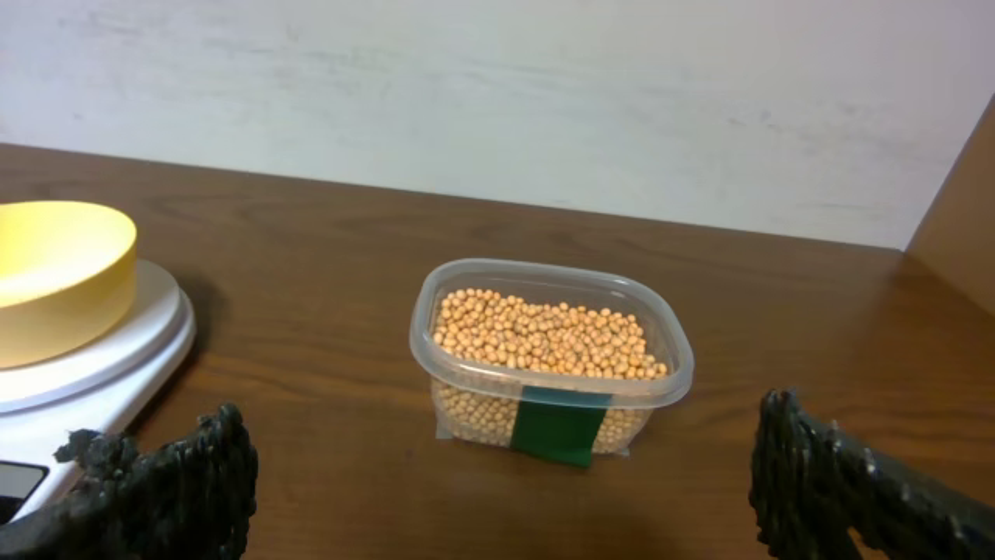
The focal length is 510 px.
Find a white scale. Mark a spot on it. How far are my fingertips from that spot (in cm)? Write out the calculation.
Where the fingertips would meet: pixel (491, 462), depth ~ 9.5 cm
White scale: pixel (84, 389), depth ~ 26.3 cm
Ahead = object depth - fingertip depth = 26.3 - 9.5 = 16.8 cm
Right of the fingertips ~ -21.5 cm
Down from the fingertips ~ 2.4 cm
Total distance = sqrt(ahead**2 + right**2 + down**2) = sqrt(16.8**2 + (-21.5)**2 + 2.4**2) = 27.4 cm
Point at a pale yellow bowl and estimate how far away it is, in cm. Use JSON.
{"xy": [67, 240], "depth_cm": 31.6}
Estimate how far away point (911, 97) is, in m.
0.571
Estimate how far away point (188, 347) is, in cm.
32.6
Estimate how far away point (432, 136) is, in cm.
58.3
